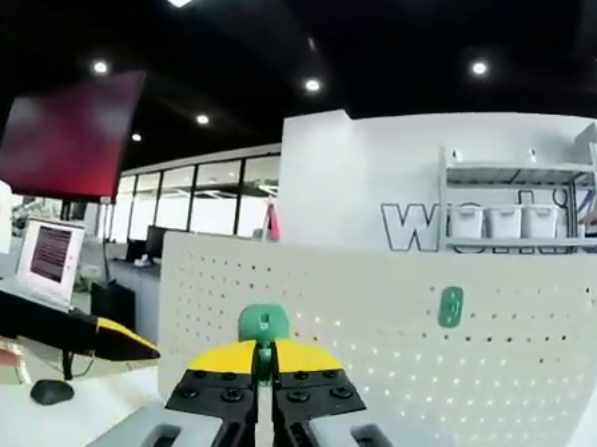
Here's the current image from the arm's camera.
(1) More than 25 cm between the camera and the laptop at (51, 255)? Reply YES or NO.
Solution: YES
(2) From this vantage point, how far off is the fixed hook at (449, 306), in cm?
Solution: roughly 26.2 cm
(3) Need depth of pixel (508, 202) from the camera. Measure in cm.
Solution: roughly 212.6 cm
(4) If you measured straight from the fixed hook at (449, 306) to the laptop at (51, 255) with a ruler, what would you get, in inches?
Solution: roughly 37.1 in
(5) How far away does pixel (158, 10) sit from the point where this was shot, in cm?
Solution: roughly 171.0 cm
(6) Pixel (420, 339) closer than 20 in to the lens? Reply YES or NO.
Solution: YES
